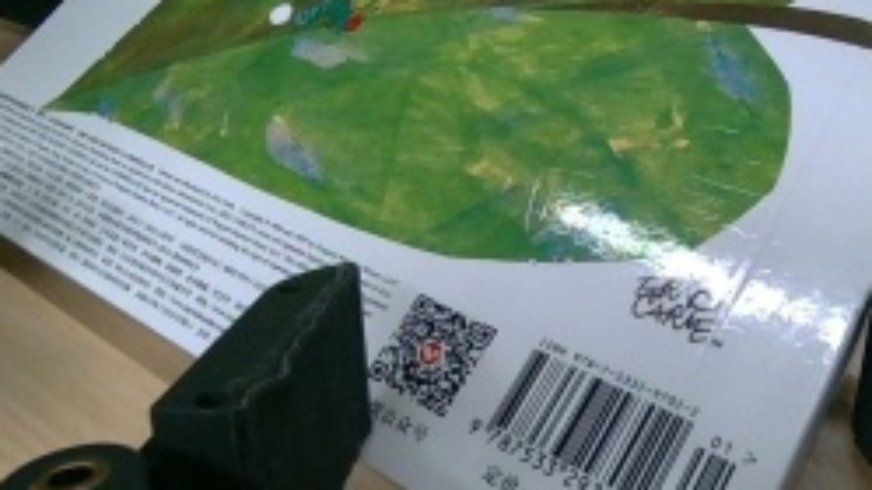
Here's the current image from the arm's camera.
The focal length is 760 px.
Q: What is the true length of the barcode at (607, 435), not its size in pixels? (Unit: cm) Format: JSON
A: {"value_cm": 2.1}
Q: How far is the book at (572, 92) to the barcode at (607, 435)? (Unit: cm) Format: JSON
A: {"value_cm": 5.3}
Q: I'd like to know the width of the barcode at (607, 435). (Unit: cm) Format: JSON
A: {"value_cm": 1.1}
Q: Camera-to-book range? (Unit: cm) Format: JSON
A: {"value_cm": 11.5}
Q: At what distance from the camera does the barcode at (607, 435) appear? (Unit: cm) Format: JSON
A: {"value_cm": 9.0}
